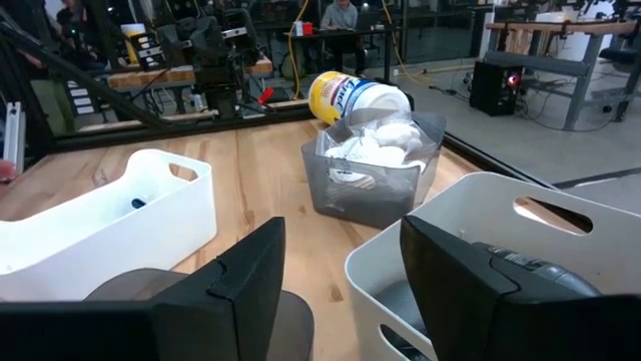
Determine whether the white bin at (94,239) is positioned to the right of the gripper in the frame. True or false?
False
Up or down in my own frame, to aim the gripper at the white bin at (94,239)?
Down
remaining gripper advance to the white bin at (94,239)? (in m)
0.126 m
